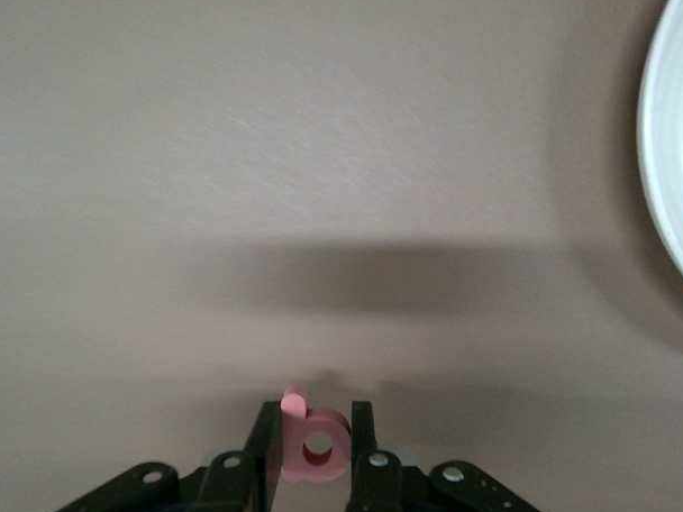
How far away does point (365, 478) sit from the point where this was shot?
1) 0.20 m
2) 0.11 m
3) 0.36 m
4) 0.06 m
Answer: 2
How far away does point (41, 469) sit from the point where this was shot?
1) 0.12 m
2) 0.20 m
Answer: 2
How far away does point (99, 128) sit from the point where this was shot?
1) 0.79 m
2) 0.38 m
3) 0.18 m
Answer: 3
